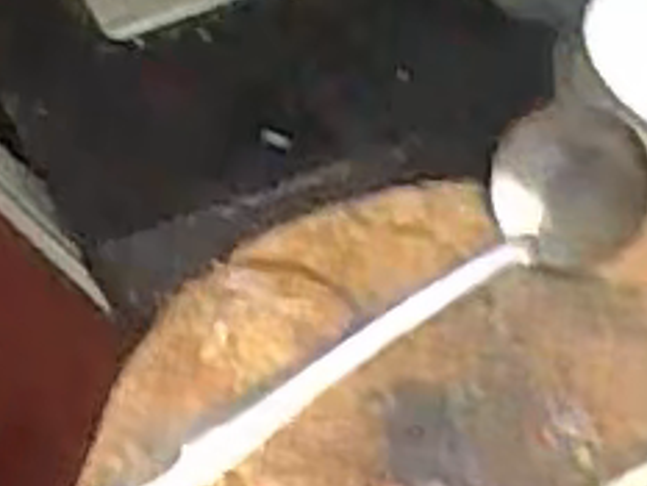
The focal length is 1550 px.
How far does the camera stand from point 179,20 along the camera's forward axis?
2.800ft

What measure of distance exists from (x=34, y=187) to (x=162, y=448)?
28.4 cm

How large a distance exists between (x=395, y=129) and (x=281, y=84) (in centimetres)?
6.8

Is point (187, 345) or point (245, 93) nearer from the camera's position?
point (187, 345)

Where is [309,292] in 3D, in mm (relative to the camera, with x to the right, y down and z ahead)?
(-6, 21, 669)

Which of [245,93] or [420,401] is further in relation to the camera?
[245,93]

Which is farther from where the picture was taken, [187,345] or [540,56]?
[540,56]

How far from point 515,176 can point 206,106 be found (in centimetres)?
22.9

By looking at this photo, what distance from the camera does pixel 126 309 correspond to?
0.759m

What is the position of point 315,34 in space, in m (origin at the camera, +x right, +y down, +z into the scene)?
(-0.005, -0.115, 0.861)

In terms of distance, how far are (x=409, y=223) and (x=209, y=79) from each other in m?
0.210

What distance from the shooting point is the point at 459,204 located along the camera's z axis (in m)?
0.699

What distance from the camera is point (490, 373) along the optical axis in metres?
0.655

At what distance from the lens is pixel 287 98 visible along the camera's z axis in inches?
33.55

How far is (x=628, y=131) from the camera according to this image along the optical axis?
2.230ft

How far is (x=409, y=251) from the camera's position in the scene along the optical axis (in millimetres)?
683

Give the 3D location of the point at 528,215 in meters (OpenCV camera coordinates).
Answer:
(0.086, -0.012, 0.687)

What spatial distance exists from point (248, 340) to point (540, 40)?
257mm

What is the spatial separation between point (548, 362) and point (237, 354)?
0.126 meters

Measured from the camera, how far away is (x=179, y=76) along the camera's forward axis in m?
0.853

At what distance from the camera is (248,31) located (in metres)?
0.861
